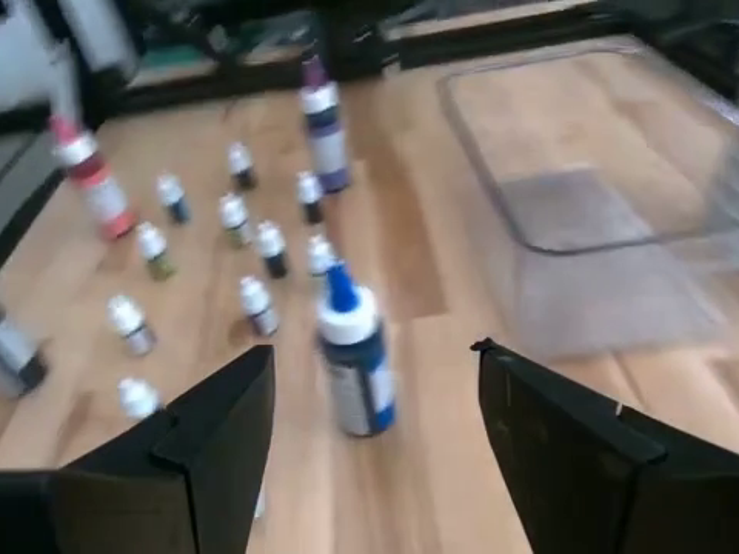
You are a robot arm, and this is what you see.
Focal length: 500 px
Estimate the real-world distance between the blue bottle at pixel <354, 357> and pixel <518, 153>.
[a] 31 cm
[b] 49 cm
[c] 75 cm
a
Estimate the real-world distance between pixel <284, 497> and pixel <642, 348>.
[a] 23 cm
[b] 2 cm
[c] 5 cm
[d] 10 cm
a
Estimate the real-world distance between pixel <416, 320> and pixel <319, 162>.
[a] 7 cm
[b] 20 cm
[c] 4 cm
[d] 12 cm
b
